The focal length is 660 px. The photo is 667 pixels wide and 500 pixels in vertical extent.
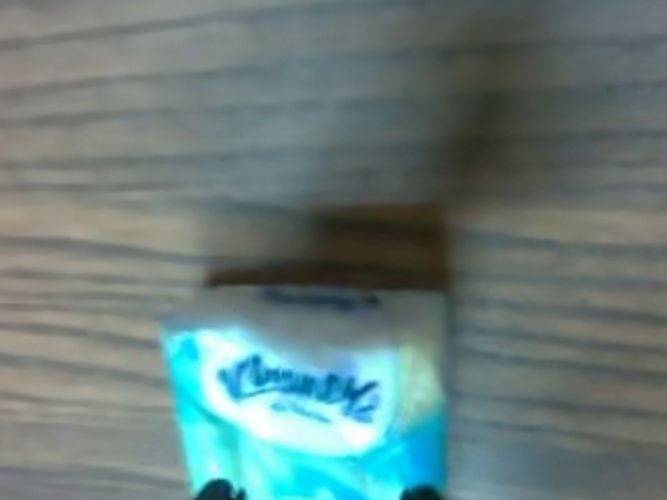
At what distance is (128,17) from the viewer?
12.5cm

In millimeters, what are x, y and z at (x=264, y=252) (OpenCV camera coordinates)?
(-14, 1, 137)

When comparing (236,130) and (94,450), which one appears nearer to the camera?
(236,130)

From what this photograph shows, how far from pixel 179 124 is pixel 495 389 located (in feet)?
0.280

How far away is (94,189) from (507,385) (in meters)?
0.096

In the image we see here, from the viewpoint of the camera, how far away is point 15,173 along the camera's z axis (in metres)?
0.139

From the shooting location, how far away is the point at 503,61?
118mm

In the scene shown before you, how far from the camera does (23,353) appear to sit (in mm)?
154

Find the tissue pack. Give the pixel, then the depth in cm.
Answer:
(309,391), 11.4 cm

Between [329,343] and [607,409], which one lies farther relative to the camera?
[607,409]

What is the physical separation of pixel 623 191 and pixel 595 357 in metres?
0.035

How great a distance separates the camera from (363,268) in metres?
0.134

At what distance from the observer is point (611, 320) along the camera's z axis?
13.0 centimetres

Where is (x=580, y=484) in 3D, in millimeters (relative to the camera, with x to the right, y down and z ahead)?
(55, 53, 144)

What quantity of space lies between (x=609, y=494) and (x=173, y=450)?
101 millimetres

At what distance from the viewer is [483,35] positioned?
0.117m

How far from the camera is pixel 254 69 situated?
0.125 meters
